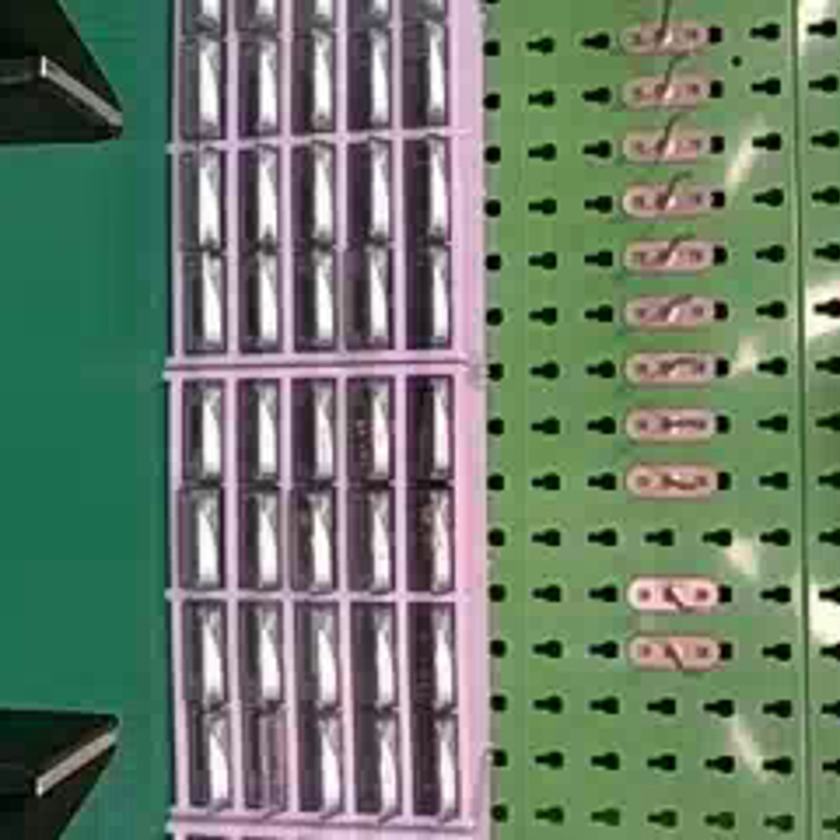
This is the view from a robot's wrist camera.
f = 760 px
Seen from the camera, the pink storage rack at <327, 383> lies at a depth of 54.4 cm.
